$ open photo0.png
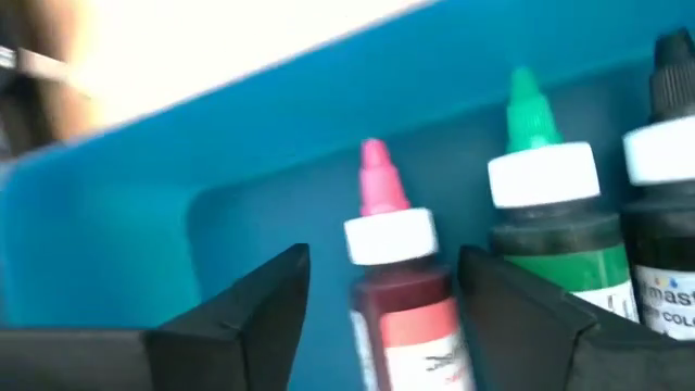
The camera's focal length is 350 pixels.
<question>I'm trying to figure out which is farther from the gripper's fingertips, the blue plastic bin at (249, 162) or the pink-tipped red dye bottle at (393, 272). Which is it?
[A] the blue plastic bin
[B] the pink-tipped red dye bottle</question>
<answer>[A]</answer>
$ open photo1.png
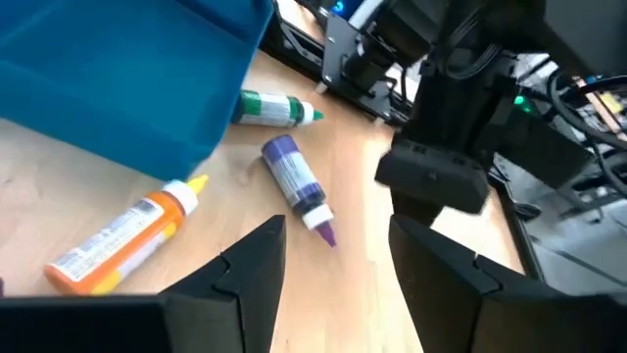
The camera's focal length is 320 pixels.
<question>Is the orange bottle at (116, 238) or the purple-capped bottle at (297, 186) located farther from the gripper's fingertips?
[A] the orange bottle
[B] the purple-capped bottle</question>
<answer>[B]</answer>
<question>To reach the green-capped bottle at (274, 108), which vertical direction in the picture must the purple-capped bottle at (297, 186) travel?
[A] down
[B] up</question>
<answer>[B]</answer>
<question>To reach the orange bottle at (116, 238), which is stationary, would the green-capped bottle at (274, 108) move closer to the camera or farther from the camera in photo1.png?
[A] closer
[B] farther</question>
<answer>[A]</answer>
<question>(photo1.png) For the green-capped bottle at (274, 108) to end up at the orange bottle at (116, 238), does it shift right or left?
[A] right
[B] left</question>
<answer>[B]</answer>
